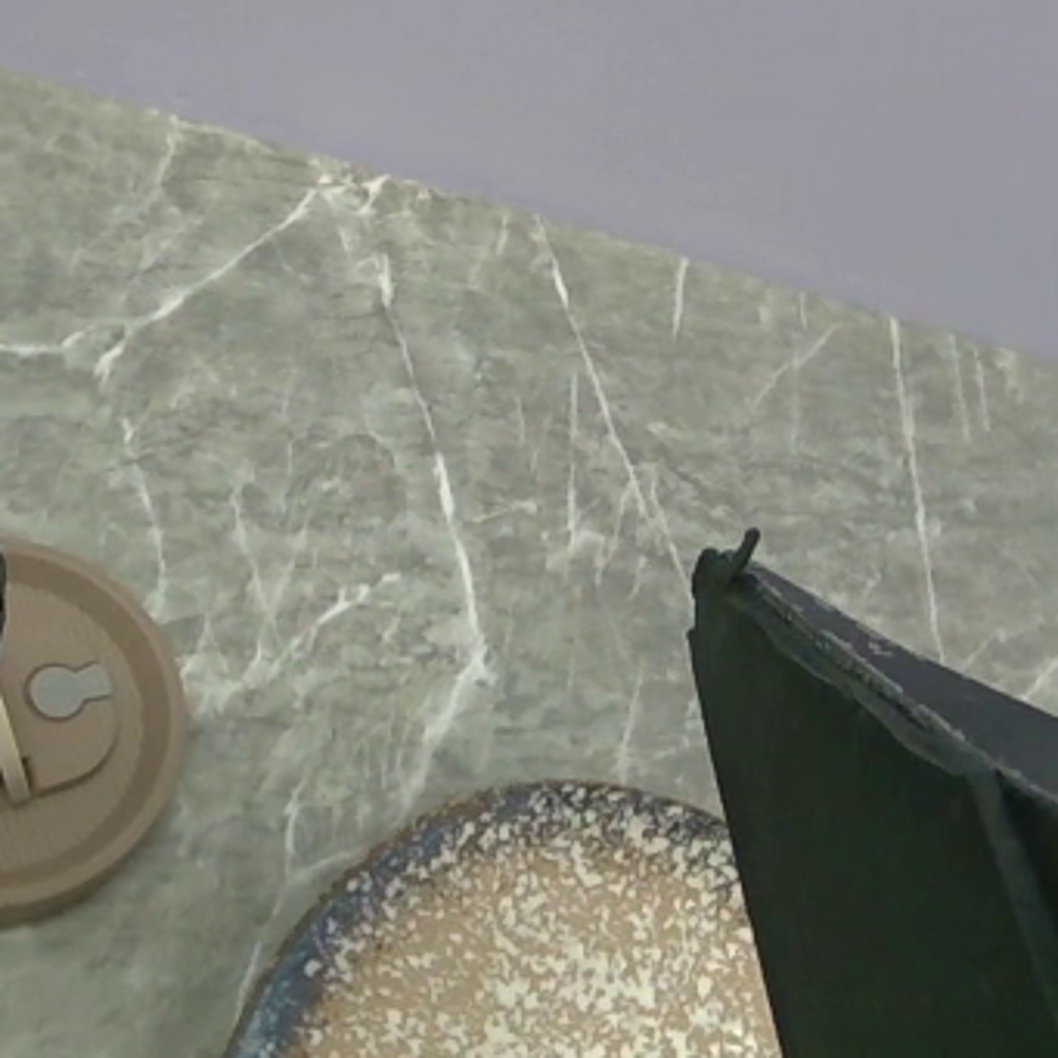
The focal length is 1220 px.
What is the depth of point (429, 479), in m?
0.50
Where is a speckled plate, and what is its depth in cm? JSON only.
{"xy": [529, 978], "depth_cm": 38.4}
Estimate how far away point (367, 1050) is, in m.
0.35
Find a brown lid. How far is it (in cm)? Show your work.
Pixel: (72, 767)
Opposite edges: (38, 914), (107, 580)
Span in pixels = sqrt((107 - 38)**2 + (914 - 580)**2) = 341 px
Actual span ~ 10.4 cm
Distance from the camera = focal length * actual span / span in pixels = 1220 * 10.4 / 341 = 37.2 cm
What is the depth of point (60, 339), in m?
0.47
